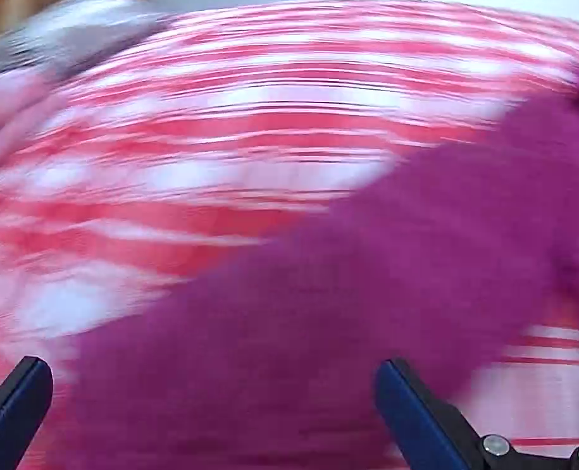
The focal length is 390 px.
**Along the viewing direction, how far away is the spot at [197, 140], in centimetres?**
Looks like 37.1 centimetres.

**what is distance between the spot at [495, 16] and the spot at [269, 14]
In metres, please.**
0.643 metres or so.

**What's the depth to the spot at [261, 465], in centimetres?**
12.6 centimetres, roughly.

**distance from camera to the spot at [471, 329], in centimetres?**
Depth: 17.0 centimetres.

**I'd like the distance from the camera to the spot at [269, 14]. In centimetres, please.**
97.8 centimetres or so.

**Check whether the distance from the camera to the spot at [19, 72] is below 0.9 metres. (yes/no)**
yes

